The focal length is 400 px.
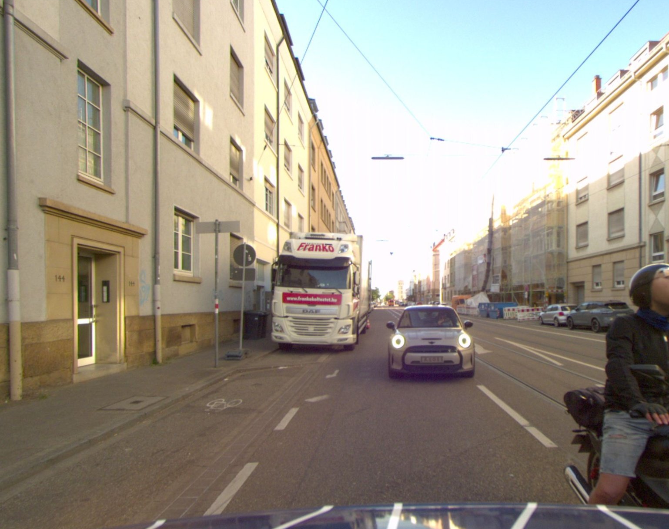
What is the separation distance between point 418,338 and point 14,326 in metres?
6.18

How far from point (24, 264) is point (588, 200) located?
30.0 meters

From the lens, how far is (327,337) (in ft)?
37.6

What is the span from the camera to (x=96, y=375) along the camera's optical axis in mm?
8212

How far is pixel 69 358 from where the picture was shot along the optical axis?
738 centimetres

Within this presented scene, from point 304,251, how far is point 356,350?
3874mm

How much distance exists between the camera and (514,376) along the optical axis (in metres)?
7.74

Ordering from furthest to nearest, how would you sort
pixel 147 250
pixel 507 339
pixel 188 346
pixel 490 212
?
pixel 490 212 > pixel 507 339 > pixel 188 346 > pixel 147 250

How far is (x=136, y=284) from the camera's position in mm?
9316

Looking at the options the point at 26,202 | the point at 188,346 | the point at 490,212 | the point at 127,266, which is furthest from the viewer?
the point at 490,212

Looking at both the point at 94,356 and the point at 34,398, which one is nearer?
the point at 34,398

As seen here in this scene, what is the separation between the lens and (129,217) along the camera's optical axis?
30.5 feet

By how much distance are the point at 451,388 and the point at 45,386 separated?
6641 mm

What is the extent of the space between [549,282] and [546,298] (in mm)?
1304

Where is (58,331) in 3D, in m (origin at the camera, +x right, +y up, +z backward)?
(-4.35, -1.13, -7.19)

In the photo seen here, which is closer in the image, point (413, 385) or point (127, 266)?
point (413, 385)

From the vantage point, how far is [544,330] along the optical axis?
20663 millimetres

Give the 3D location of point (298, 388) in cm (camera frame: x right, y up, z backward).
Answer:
(-63, -244, -777)

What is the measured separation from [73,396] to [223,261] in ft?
24.0

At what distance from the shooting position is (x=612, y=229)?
23220mm

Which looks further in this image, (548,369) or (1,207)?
(548,369)

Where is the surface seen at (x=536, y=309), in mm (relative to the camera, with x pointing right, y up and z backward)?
(15996, -3505, -28732)

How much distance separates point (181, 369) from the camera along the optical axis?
954cm
